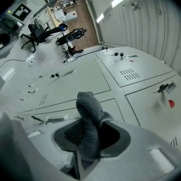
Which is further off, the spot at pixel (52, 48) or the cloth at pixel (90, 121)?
the spot at pixel (52, 48)
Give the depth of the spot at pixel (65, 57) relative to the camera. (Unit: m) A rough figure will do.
2.79 metres
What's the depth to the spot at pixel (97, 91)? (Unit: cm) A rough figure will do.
17 centimetres
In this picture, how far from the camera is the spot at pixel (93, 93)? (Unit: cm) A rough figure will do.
17 centimetres
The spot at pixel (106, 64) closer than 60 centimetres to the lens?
yes
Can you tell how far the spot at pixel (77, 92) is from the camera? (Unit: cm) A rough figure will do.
20 centimetres
